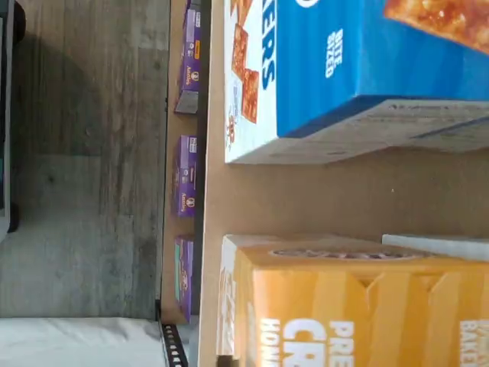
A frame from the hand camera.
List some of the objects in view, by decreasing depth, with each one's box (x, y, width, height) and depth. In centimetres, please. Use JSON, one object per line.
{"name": "white cloth", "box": [0, 318, 166, 49], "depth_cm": 91.3}
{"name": "purple box", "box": [175, 235, 18, 87], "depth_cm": 81.5}
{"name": "purple box", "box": [175, 7, 26, 107], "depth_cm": 78.3}
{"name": "purple box", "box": [173, 135, 24, 82], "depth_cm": 77.4}
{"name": "blue cracker box", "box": [224, 0, 265, 164], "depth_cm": 16.7}

